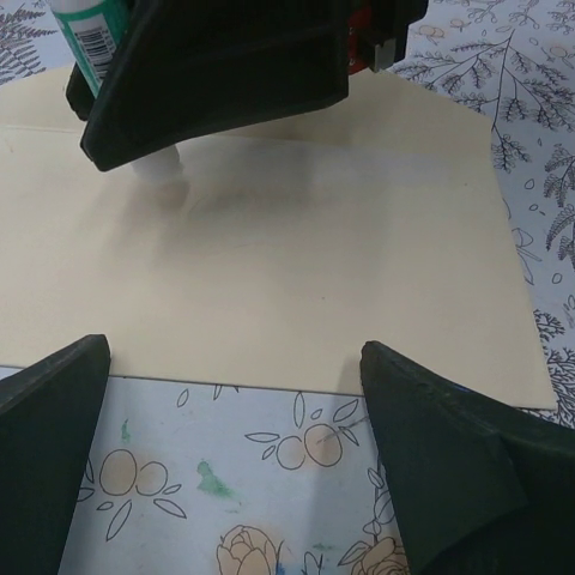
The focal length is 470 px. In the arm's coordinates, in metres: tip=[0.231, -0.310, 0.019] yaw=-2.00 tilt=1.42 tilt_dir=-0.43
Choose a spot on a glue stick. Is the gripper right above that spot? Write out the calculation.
Glue stick: pixel (94, 24)
Spot straight below the gripper: (232, 356)
Offset right in the image ~ -0.039 m
Offset up in the image ~ 0.060 m
Image right, in the arm's axes = (cos(yaw), sin(yaw)) = (cos(-2.00), sin(-2.00)) = (-0.416, -0.909)
Image up, in the arm's axes = (-sin(yaw), cos(yaw)) = (0.909, -0.416)
Move = offset right * image right + offset up * image up = -0.039 * (-0.416, -0.909) + 0.060 * (0.909, -0.416) = (0.071, 0.010) m
Goal = tip + move = (0.231, -0.310) + (0.071, 0.010) = (0.302, -0.300) m
Distance to move = sqrt(0.071**2 + 0.010**2) = 0.072 m
Lined up (within 0.02 m)? 0.072 >= 0.02, so no
